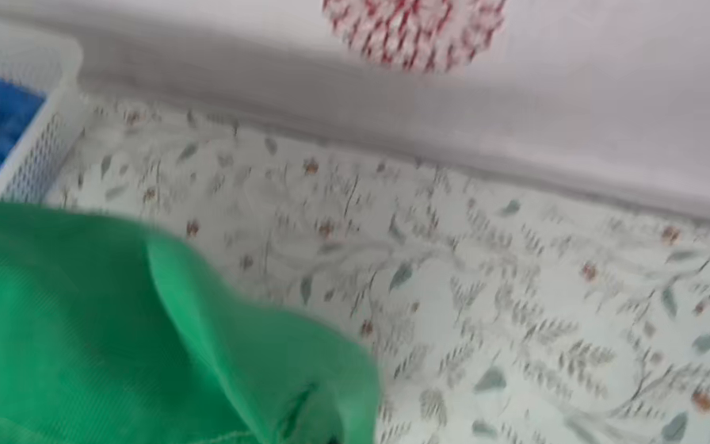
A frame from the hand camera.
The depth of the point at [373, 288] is 539 millimeters.
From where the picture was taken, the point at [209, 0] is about 534 millimeters away.
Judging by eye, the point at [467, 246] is 558 millimeters from the camera.
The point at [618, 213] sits 573 millimeters from the camera.
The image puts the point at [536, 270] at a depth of 547 millimeters.
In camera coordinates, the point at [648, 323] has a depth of 524 millimeters.
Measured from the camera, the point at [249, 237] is 565 millimeters away.
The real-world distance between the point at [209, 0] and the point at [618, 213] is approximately 473 millimeters.
